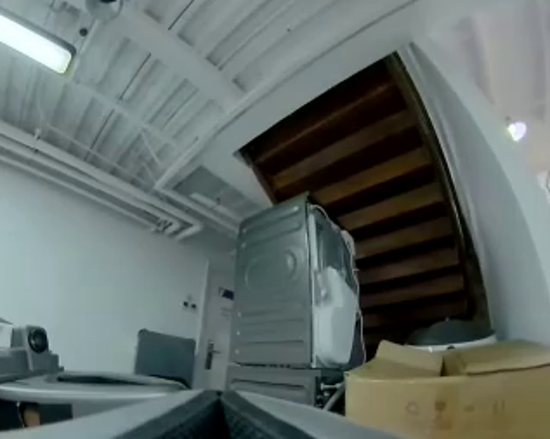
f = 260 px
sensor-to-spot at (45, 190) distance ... 193 cm
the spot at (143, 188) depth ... 265 cm
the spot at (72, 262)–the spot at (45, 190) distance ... 78 cm
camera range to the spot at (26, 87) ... 148 cm
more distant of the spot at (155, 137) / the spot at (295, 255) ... the spot at (155, 137)
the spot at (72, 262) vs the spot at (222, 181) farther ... the spot at (222, 181)
